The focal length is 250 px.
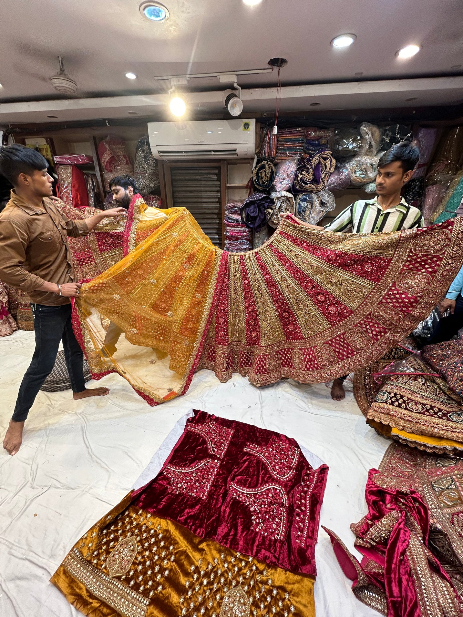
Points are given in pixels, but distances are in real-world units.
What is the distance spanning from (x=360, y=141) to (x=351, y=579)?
3.48m

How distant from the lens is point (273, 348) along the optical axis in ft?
5.73

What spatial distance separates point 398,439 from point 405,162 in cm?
149

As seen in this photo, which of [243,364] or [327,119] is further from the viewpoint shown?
[327,119]

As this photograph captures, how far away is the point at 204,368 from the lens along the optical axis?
6.37 feet

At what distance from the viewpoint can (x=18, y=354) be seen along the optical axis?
2.27m

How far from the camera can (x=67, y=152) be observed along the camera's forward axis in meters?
3.68

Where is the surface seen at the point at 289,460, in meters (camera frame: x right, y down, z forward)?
(0.30, 0.80, 1.31)

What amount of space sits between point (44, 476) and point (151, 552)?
697 millimetres

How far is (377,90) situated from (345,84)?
0.30 meters

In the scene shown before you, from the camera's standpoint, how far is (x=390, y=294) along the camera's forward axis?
1385mm

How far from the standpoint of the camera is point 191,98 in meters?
2.51

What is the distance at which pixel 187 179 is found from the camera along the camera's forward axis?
3325 mm

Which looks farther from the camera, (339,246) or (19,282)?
(339,246)

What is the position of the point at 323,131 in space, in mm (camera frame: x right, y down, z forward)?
(1020, -1978, 2760)

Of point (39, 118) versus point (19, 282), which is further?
point (39, 118)

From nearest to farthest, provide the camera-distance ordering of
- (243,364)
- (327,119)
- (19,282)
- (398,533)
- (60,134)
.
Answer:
(398,533)
(19,282)
(243,364)
(327,119)
(60,134)

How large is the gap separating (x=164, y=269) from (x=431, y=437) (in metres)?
1.75

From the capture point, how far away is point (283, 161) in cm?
289

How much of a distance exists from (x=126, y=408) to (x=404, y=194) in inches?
141

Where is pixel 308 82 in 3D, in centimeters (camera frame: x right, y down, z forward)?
(74, -217, 236)

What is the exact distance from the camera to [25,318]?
9.01ft

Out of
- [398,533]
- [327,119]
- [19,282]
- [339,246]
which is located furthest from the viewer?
[327,119]
